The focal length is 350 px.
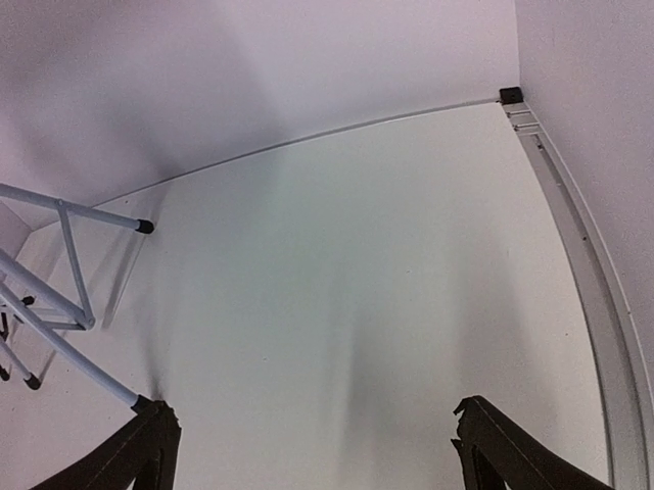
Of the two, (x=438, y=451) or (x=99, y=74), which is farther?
(x=99, y=74)

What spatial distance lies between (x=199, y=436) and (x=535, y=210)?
356 mm

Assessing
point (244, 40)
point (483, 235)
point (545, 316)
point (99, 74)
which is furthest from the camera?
point (99, 74)

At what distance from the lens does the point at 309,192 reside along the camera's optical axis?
0.396 metres

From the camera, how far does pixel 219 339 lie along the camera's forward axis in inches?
12.42

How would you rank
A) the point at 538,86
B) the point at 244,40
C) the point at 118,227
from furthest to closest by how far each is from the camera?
the point at 118,227 > the point at 244,40 > the point at 538,86

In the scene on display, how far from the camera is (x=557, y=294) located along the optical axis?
0.740 feet

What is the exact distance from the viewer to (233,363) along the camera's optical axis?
0.964ft

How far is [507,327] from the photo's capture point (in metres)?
0.229

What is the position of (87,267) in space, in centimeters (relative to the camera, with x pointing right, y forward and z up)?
(-38.4, 49.3, -3.7)

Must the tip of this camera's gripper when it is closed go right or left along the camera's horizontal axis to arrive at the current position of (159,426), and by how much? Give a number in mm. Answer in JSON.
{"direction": "left", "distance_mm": 44}

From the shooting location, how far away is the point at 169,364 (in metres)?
0.318

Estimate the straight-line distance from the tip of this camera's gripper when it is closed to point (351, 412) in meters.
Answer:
0.159

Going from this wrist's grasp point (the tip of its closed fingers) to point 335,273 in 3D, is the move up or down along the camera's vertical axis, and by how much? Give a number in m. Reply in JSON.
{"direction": "up", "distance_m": 0.027}

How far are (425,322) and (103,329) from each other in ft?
1.268

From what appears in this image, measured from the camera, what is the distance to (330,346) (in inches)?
10.76

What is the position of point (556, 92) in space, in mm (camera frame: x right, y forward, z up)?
(245, 283, 159)

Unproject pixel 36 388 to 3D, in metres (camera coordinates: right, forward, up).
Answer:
(-0.411, 0.364, -0.207)

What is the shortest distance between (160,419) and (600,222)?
346 millimetres

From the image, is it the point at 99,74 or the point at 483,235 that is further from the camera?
the point at 99,74

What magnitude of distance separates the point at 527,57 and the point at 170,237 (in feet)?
1.685

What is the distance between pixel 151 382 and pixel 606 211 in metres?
0.457

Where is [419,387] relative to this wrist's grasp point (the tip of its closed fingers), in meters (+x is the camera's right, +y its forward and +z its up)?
(0.071, 0.135, -0.048)

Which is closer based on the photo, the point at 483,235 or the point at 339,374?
the point at 339,374

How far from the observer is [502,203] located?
29.4 cm

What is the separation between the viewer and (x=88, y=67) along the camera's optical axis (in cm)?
40.8

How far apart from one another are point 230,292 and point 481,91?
1.319 feet
